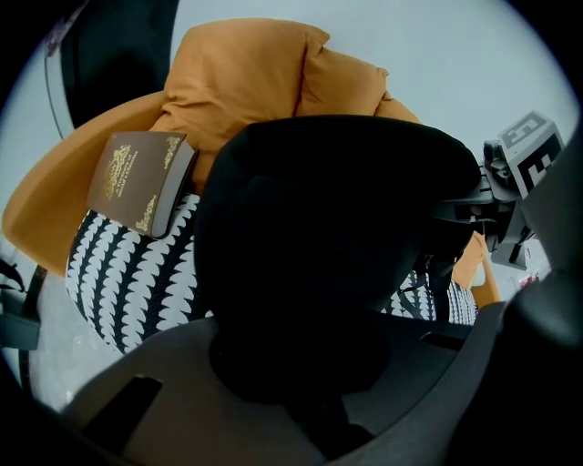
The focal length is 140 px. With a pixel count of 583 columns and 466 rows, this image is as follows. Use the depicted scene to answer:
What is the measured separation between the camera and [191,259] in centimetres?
17.2

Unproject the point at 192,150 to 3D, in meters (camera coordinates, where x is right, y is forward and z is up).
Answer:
(-0.165, 0.177, 0.136)

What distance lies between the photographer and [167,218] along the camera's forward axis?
0.560 feet

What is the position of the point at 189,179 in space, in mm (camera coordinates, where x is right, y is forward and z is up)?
(-184, 204, 96)

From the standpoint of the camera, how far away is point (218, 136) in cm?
19.8

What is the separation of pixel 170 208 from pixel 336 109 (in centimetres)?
34.3

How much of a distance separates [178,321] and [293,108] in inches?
15.89

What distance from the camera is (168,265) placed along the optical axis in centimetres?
15.6

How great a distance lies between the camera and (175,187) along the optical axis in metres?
0.169

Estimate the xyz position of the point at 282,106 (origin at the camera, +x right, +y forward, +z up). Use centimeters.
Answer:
(-2.0, 21.2, 24.8)

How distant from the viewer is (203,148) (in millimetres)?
191

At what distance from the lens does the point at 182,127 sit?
172 mm

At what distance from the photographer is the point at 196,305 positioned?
144 mm

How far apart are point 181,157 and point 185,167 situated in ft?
0.068

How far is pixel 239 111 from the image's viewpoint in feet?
0.639
